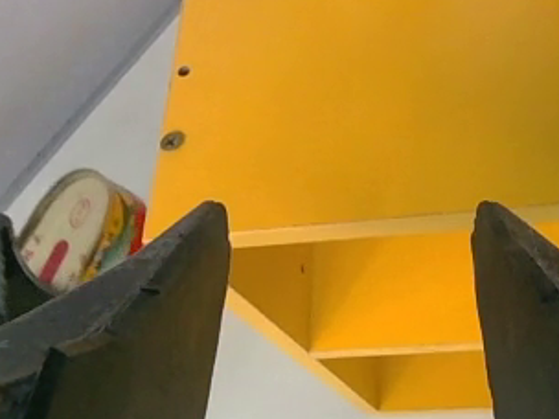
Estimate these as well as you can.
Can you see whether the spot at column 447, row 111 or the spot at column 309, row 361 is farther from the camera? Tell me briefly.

The spot at column 309, row 361, it's more distant.

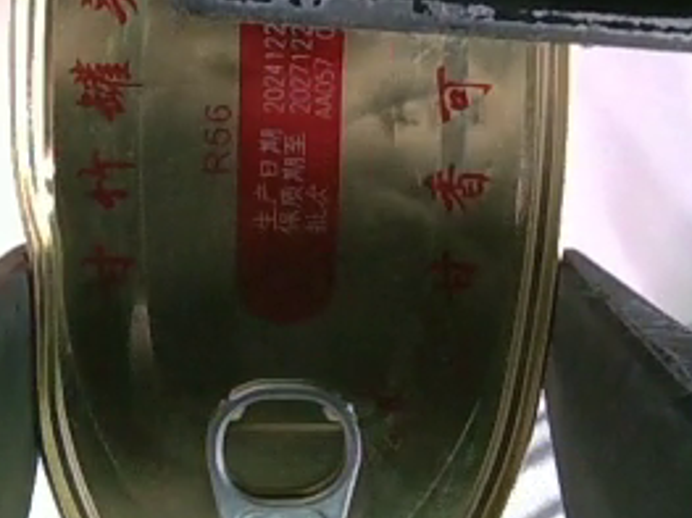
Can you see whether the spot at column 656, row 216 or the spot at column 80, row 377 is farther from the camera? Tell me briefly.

The spot at column 656, row 216, it's more distant.

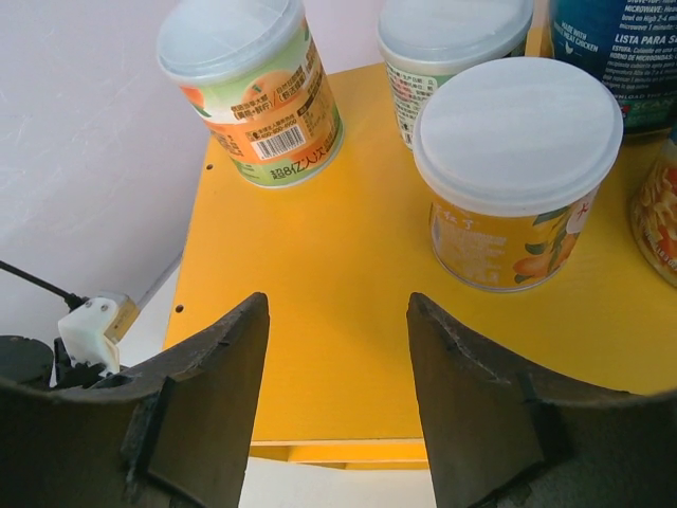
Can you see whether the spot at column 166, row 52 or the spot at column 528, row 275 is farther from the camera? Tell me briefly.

The spot at column 166, row 52, it's more distant.

